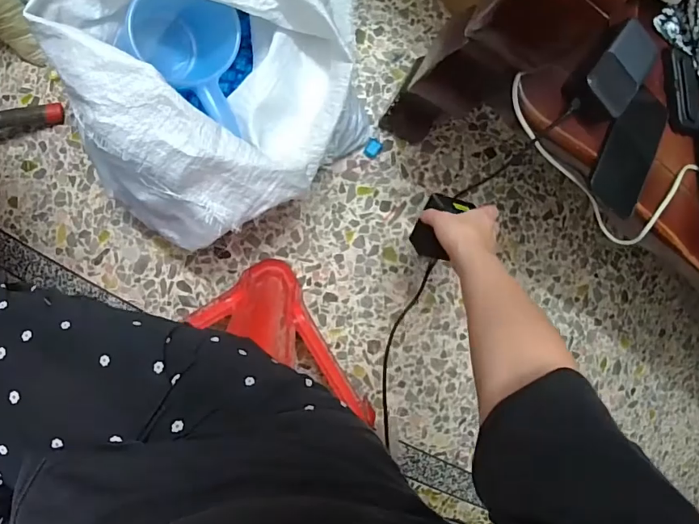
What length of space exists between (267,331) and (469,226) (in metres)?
0.268

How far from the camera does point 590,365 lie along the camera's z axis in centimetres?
90.9

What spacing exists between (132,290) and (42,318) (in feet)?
1.674

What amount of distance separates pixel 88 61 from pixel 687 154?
689 mm

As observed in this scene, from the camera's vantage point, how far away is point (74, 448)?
0.819ft

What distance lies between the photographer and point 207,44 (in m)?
0.639

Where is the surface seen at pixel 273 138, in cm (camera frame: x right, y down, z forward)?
(-9.5, -15.9, 61.9)

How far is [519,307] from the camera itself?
1.255 ft

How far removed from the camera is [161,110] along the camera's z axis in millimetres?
457

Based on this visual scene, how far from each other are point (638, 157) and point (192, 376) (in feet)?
2.297

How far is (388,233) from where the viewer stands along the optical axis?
0.822 metres

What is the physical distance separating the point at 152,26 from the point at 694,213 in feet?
2.552

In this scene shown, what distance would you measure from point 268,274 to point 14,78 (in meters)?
0.597

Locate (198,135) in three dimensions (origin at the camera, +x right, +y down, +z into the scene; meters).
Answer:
(-0.151, -0.132, 0.478)

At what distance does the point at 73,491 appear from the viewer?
22.6 centimetres

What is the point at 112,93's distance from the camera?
1.440ft

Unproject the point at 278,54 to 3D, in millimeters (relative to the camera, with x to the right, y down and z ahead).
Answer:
(-84, -264, 585)

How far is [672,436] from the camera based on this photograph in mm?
979
